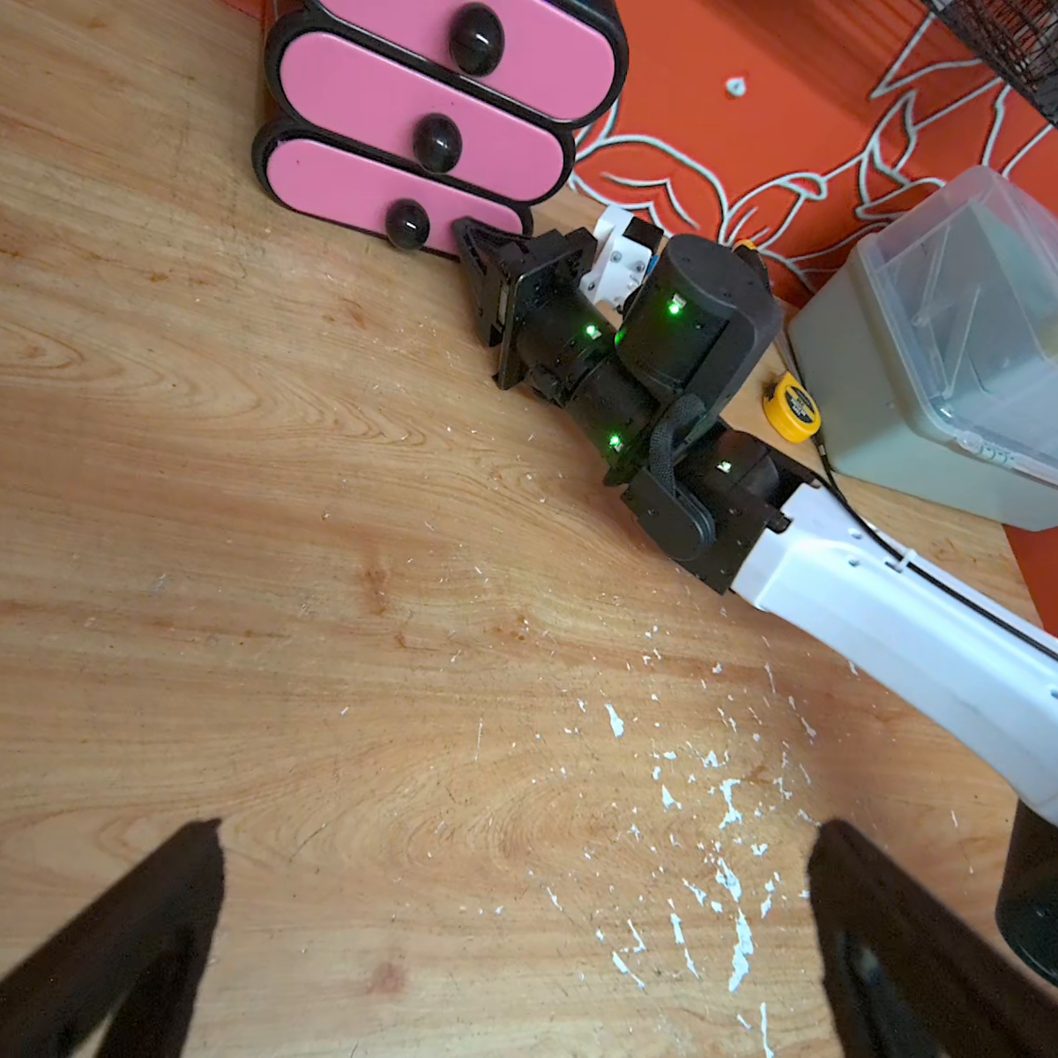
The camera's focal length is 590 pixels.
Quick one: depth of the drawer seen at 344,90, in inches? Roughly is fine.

13 inches.

